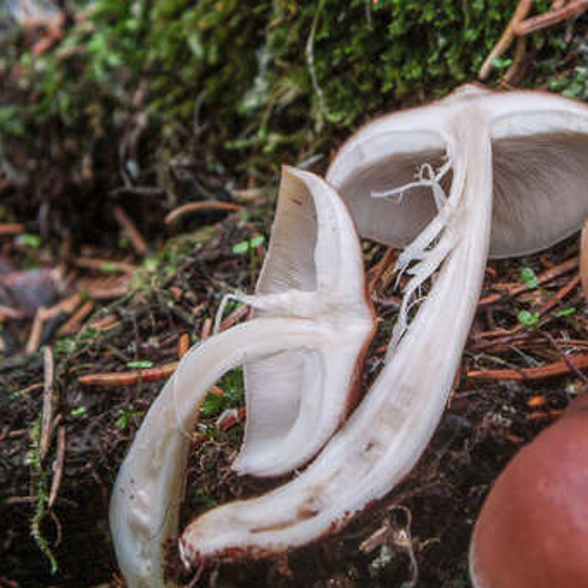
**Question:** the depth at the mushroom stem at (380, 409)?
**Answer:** Maybe 13.4 centimeters.

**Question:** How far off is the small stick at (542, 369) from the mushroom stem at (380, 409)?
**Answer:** Best guess: 3.0 centimeters.

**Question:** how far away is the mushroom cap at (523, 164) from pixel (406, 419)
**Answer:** Roughly 5.5 centimeters.

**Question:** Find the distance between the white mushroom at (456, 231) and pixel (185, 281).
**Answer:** It comes to 6.5 centimeters.

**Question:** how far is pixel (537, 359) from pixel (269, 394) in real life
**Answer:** Around 4.6 centimeters.

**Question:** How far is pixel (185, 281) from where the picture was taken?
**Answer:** That's 18.3 centimeters.

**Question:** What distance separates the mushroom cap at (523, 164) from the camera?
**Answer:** I'd estimate 15.6 centimeters.

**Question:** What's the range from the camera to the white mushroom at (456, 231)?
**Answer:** About 14.3 centimeters.

